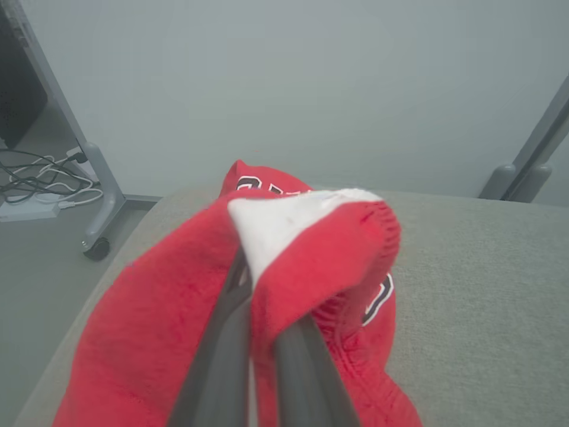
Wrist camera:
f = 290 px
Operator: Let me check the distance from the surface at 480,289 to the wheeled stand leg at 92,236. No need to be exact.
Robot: 81 cm
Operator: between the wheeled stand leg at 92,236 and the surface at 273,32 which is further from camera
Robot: The wheeled stand leg at 92,236
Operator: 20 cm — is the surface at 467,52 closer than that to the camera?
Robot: No
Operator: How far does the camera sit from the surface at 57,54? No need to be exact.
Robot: 54 cm
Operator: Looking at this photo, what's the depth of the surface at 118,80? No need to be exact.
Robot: 58 cm
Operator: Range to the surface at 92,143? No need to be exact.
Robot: 69 cm
